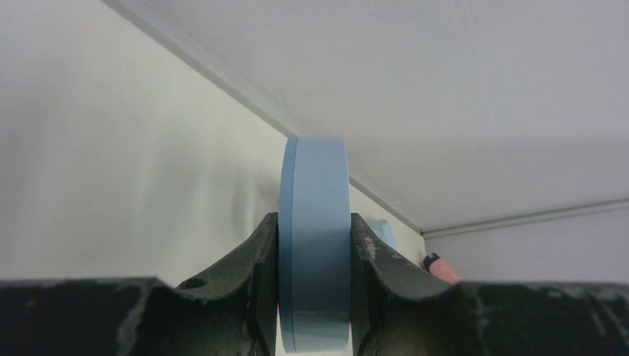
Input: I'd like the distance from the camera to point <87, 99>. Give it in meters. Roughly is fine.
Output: 0.21m or so.
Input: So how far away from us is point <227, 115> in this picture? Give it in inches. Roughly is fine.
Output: About 13in from the camera.
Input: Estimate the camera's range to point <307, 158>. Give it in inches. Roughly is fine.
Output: Close to 5in.
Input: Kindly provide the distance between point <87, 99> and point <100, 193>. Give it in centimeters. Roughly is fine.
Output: Roughly 6cm.
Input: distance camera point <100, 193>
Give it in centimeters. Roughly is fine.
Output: 20cm.
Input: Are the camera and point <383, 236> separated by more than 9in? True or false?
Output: True.
